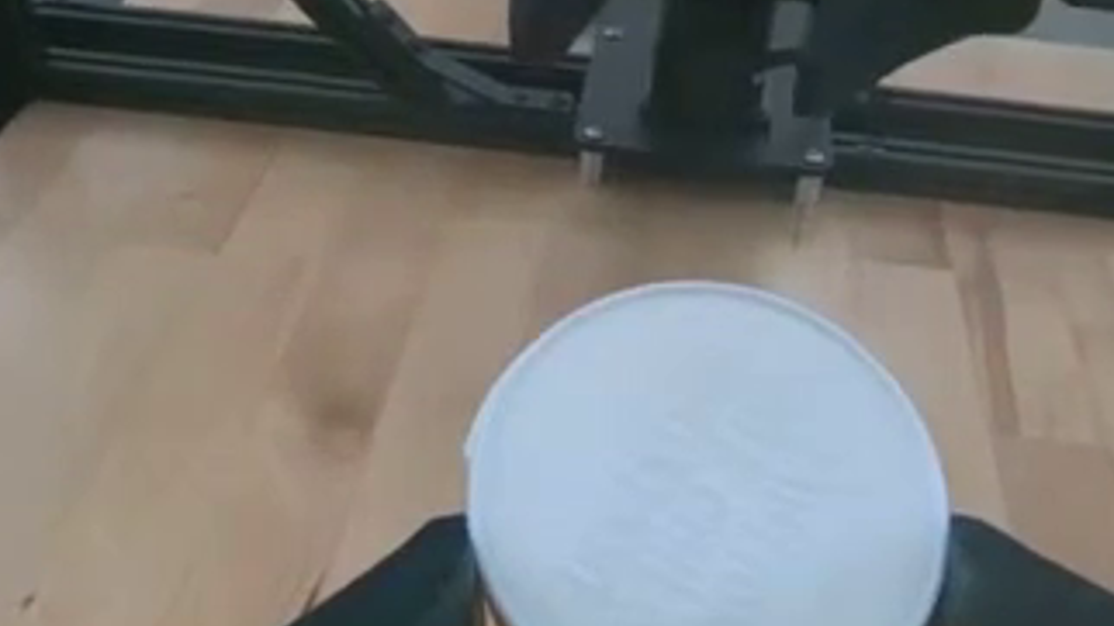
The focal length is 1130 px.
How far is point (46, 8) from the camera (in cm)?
57.5
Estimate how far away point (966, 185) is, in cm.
55.9
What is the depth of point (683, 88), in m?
0.542
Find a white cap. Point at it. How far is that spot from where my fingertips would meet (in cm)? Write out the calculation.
Where the fingertips would meet: at (700, 596), depth ≈ 10.9 cm
White cap: at (707, 499), depth ≈ 10.3 cm
Forward = object depth - fingertip depth = 10.3 - 10.9 = -0.6 cm
Right of the fingertips ≈ 0.0 cm
Down from the fingertips ≈ -1.0 cm
Distance = √(forward² + right² + down²) = √((-0.6)² + 0.0² + (-1.0)²) = 1.2 cm
